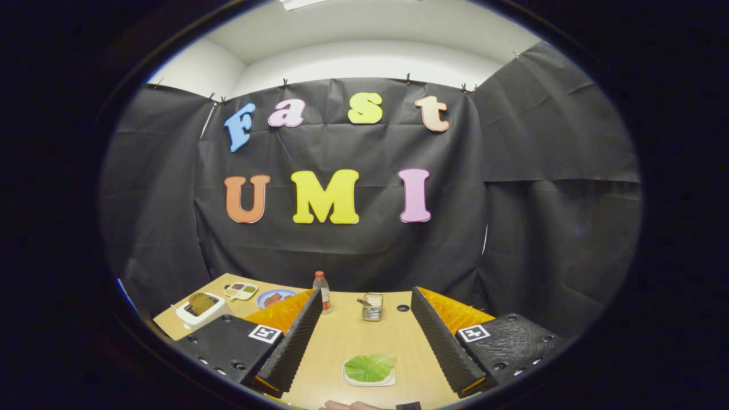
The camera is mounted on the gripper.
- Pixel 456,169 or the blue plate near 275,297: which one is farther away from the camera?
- Pixel 456,169 is further.
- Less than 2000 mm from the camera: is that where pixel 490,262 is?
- yes
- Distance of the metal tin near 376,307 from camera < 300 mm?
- no
